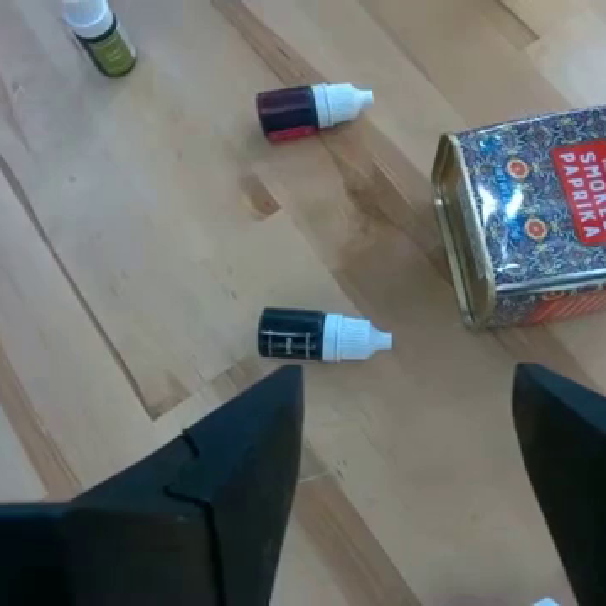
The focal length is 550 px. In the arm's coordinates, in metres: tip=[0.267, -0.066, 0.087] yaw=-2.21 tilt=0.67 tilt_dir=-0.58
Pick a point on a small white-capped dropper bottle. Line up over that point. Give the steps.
Small white-capped dropper bottle: pixel (318, 337)
Where the gripper would land: (408, 433)
Offset right in the picture: about -0.032 m
Offset up in the picture: about 0.033 m
Picture right, in the arm's axes = (cos(yaw), sin(yaw)) = (cos(-2.21), sin(-2.21)) = (-0.597, -0.803)
Picture up, in the arm's axes = (-sin(yaw), cos(yaw)) = (0.803, -0.597)
Move = offset right * picture right + offset up * picture up = -0.032 * (-0.597, -0.803) + 0.033 * (0.803, -0.597) = (0.046, 0.006) m
New position = tip + move = (0.267, -0.066) + (0.046, 0.006) = (0.313, -0.060) m
Length of the move = sqrt(0.046^2 + 0.006^2) = 0.046 m
Lined up to begin with (within 0.02 m)? 0.046 >= 0.02, so no
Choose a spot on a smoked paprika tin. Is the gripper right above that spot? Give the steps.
Smoked paprika tin: pixel (574, 211)
Where the gripper would land: (408, 433)
Offset right in the picture: about 0.056 m
Offset up in the picture: about 0.069 m
Picture right, in the arm's axes = (cos(yaw), sin(yaw)) = (cos(-2.21), sin(-2.21)) = (-0.597, -0.803)
Picture up, in the arm's axes = (-sin(yaw), cos(yaw)) = (0.803, -0.597)
Move = offset right * picture right + offset up * picture up = 0.056 * (-0.597, -0.803) + 0.069 * (0.803, -0.597) = (0.022, -0.086) m
New position = tip + move = (0.267, -0.066) + (0.022, -0.086) = (0.289, -0.152) m
Length of the move = sqrt(0.022^2 + (-0.086)^2) = 0.089 m
Lined up (within 0.02 m)? 0.089 >= 0.02, so no
